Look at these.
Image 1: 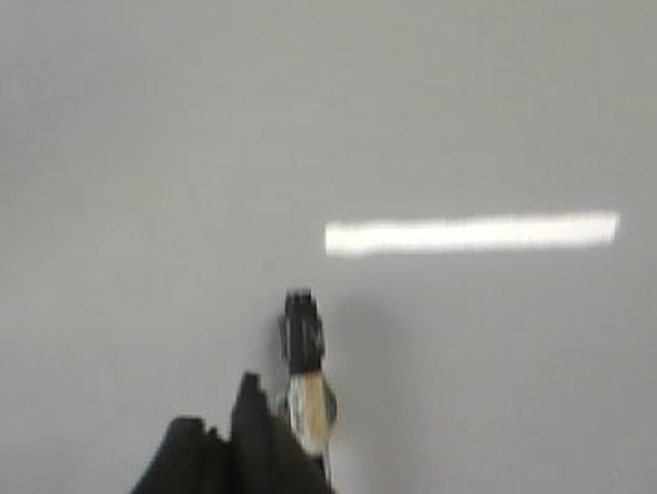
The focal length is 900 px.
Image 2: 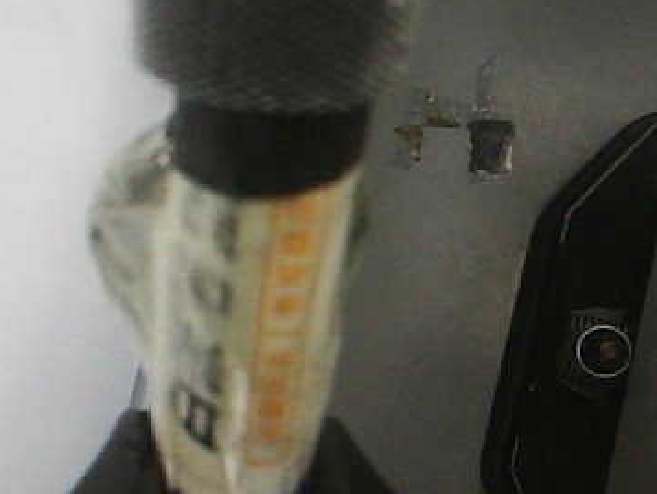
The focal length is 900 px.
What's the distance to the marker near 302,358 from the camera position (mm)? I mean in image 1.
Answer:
about 427 millimeters
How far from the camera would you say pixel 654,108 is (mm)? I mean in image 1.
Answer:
about 471 millimeters
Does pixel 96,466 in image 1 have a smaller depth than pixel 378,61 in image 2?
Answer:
no
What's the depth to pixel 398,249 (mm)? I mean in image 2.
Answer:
about 1052 millimeters
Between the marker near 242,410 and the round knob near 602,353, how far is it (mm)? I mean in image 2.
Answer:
about 823 millimeters
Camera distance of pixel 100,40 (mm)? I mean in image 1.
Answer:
about 454 millimeters
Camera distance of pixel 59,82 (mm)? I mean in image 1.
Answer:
about 451 millimeters
